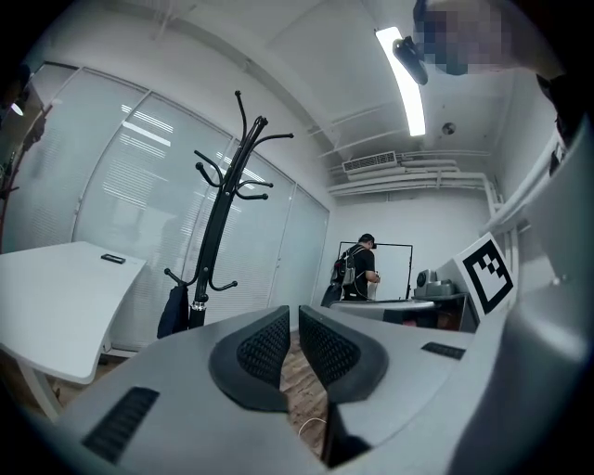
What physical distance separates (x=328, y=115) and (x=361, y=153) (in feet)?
3.188

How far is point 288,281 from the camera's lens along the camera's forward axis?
1.951 metres

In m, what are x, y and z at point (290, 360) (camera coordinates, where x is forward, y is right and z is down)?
(1.328, -0.044, 1.428)

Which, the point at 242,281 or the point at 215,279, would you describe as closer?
the point at 215,279

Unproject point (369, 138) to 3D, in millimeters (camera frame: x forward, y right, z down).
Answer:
(1559, 1051, -1381)

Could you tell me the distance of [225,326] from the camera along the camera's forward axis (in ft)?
0.234

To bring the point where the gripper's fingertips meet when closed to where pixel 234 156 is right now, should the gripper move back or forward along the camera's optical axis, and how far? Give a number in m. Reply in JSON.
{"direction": "forward", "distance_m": 0.304}

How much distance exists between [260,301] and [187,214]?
124.9cm

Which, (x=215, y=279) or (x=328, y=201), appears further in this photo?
(x=328, y=201)

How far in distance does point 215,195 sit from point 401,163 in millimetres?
2549

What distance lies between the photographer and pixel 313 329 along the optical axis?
0.256ft

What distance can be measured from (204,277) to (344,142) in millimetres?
2738

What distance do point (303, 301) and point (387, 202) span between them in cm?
221.6

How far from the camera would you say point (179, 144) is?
914mm

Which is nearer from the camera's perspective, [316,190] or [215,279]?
[215,279]

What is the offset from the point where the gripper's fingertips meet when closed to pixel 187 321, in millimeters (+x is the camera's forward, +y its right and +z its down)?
(222, -336, 204)

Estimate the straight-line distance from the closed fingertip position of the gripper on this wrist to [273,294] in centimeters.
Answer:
181.5

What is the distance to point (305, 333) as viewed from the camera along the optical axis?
0.086 metres

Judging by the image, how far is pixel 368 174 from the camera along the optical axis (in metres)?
1.969

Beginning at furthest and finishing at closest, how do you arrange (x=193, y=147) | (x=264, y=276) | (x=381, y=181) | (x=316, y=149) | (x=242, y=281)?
1. (x=316, y=149)
2. (x=381, y=181)
3. (x=264, y=276)
4. (x=242, y=281)
5. (x=193, y=147)

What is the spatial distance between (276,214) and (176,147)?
129.6 cm

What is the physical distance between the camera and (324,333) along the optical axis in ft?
0.225

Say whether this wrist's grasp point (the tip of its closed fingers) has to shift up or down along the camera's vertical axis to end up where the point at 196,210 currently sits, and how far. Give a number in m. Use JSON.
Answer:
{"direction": "up", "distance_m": 0.306}

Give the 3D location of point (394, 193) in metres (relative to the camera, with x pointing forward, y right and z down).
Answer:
(2.087, 1.771, -0.788)

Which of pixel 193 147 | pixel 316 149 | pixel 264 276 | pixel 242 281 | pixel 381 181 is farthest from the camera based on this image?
pixel 316 149

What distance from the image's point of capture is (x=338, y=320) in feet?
0.229

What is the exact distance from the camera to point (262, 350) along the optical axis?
72 mm
